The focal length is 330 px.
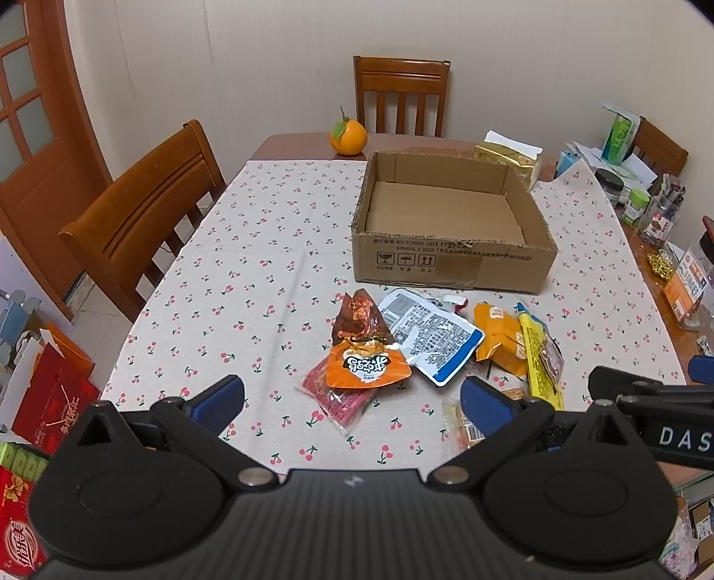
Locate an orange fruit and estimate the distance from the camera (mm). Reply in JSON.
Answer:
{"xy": [348, 138], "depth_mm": 619}

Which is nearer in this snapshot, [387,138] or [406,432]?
[406,432]

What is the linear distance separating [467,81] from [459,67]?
7.0 cm

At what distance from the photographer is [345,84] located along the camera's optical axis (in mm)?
1176

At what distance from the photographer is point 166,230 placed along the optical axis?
1.743ft

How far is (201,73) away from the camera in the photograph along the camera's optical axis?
1134 mm

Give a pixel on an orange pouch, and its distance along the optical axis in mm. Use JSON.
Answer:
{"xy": [364, 366], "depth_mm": 299}

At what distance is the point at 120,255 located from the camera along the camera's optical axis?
0.414 metres

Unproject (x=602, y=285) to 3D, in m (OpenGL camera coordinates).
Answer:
(0.377, 0.023, -0.399)

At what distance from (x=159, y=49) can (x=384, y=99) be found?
3.618 feet

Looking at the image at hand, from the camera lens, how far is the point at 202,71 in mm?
1128

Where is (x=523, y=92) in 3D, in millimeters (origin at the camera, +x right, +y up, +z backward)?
(721, 882, -1070)

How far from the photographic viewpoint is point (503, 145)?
1.907 feet

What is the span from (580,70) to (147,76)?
2.005 metres

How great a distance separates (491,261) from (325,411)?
0.801ft

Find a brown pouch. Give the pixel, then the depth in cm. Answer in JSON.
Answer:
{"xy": [359, 317], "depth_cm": 34.1}

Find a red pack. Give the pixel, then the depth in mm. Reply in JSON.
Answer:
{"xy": [335, 395], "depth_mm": 291}

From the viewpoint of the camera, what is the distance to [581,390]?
11.69 inches

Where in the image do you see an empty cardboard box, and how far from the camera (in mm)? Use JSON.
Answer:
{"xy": [451, 263], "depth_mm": 370}

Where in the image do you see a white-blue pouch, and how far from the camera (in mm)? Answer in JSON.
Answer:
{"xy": [429, 333], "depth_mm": 315}

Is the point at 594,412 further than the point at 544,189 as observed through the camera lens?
No

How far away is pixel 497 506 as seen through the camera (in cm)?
4.8

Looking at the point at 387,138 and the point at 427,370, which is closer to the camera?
the point at 427,370
